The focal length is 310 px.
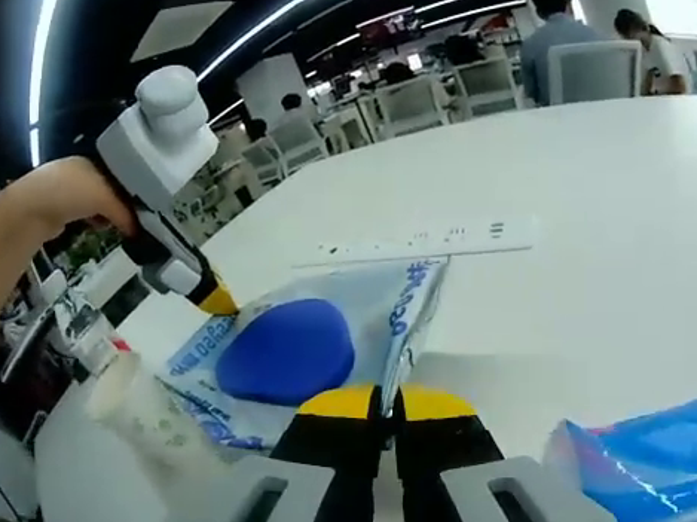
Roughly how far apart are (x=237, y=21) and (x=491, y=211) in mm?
4730

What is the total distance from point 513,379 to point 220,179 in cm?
524.1

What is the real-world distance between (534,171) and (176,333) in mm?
553

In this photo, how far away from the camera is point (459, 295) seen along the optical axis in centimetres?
23.9

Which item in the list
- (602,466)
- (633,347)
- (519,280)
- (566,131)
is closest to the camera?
(602,466)

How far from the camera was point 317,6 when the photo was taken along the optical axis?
380.4cm

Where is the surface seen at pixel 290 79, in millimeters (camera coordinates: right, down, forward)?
(-1103, -3188, 4872)

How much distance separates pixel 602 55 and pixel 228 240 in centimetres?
133.8

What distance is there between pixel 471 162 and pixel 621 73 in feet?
3.279

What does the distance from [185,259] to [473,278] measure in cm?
23.2

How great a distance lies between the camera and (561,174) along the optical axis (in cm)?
31.8

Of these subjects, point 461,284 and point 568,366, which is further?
point 461,284

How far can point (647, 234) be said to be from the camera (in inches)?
6.95

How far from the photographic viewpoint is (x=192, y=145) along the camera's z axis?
18.0 cm

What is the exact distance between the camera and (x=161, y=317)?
49.0 cm

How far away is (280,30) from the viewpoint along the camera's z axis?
4.174 metres

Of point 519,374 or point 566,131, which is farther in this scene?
point 566,131

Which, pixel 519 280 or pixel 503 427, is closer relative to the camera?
pixel 503 427

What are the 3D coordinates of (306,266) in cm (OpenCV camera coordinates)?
(-5.3, 0.8, 40.1)

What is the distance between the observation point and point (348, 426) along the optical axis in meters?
0.081

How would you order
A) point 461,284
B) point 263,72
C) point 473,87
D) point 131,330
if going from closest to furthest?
point 461,284, point 131,330, point 473,87, point 263,72

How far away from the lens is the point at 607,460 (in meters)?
0.057

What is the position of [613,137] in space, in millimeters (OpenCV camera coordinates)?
(415, -194, 339)
